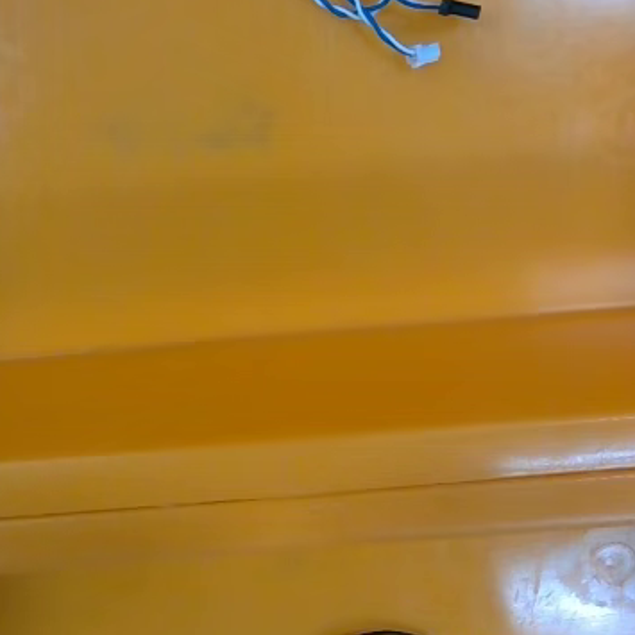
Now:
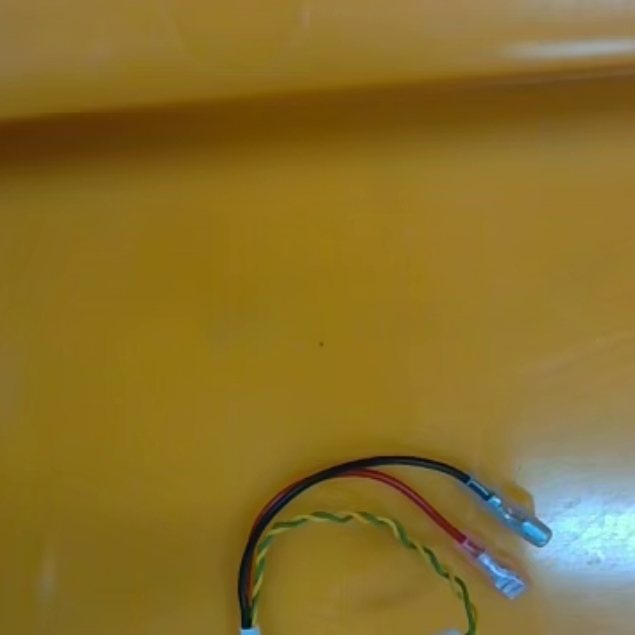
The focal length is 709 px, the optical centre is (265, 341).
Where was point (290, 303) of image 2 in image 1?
[324, 551]
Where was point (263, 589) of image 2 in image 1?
out of view
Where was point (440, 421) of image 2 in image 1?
[411, 611]
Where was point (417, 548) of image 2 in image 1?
out of view
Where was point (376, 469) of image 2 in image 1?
out of view
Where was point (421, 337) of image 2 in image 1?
[398, 567]
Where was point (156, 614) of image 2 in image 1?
out of view
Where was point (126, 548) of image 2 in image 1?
out of view
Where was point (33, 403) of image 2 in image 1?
[172, 606]
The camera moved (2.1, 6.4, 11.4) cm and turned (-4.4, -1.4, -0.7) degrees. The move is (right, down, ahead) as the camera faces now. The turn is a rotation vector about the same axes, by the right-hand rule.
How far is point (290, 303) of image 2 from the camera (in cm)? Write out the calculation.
In image 1: (324, 551)
Lens distortion: small
With the camera's turn undone = (324, 551) rotated by (4.4, 1.4, 0.7) degrees = (338, 494)
Disparity in y = 494 − 303 = 191 px
Pixels from centre = 494 − 341 = 153 px
Depth = (focal length × move down − pixels from centre × move ahead) ÷ disparity = (709 × 6.4 − 153 × 11.4) ÷ 191 = (4537.6 − 1744.2) ÷ 191 = 2793.4 ÷ 191 = 14.6 cm
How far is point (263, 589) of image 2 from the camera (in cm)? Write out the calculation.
In image 1: out of view, so can't triangulate
Estimated depth ≈ 17.2 cm
